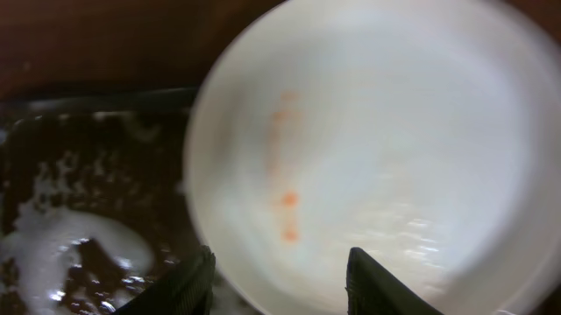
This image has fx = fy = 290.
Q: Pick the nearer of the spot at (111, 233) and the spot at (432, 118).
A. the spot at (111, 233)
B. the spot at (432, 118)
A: B
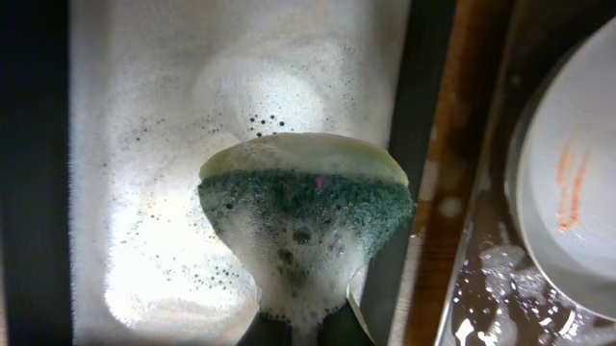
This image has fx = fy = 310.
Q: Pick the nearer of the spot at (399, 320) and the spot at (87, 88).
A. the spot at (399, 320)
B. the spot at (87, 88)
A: B
